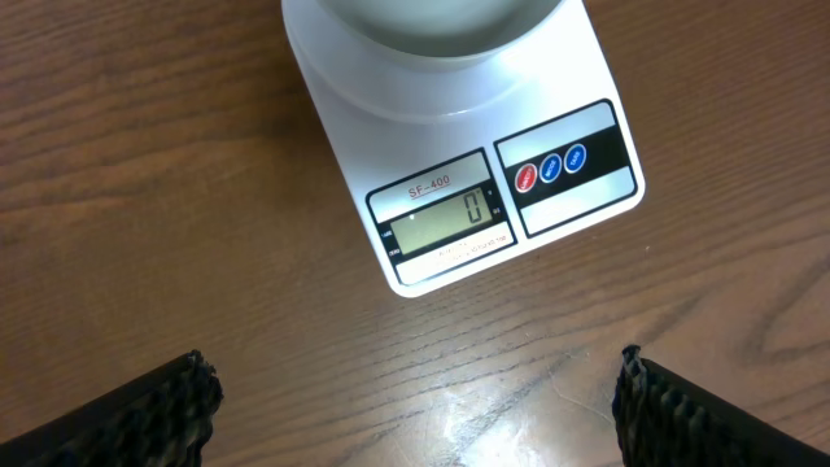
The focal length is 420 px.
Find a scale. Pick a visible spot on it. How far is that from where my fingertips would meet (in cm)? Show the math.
Where the fingertips would meet: at (413, 383), depth ~ 9.5 cm
Scale: at (485, 151), depth ~ 22.2 cm
Forward = object depth - fingertip depth = 22.2 - 9.5 = 12.7 cm
Right of the fingertips ~ 3.6 cm
Down from the fingertips ~ -7.8 cm
Straight-line distance = sqrt(forward**2 + right**2 + down**2) = sqrt(12.7**2 + 3.6**2 + (-7.8)**2) = 15.3 cm
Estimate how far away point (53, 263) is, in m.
0.235
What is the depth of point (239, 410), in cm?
23.8
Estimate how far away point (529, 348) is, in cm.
24.3
